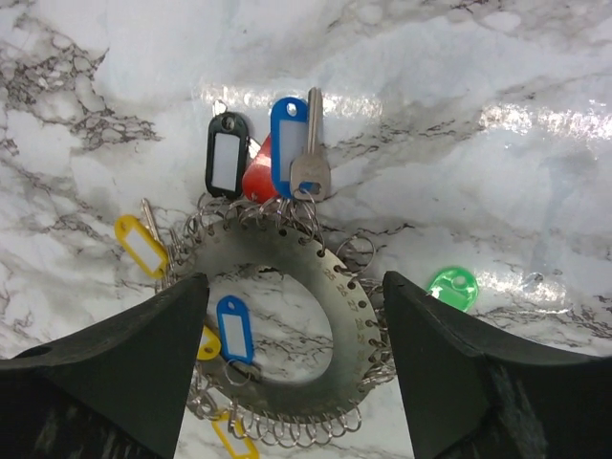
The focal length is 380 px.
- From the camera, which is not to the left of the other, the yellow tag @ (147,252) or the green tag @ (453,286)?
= the green tag
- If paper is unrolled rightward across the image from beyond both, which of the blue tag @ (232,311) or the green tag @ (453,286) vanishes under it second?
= the green tag
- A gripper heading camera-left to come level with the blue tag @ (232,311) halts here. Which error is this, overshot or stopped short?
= stopped short
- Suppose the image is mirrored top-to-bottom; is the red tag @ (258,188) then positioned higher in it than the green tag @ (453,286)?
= no
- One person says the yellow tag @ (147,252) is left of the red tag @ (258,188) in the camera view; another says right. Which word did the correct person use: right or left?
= left
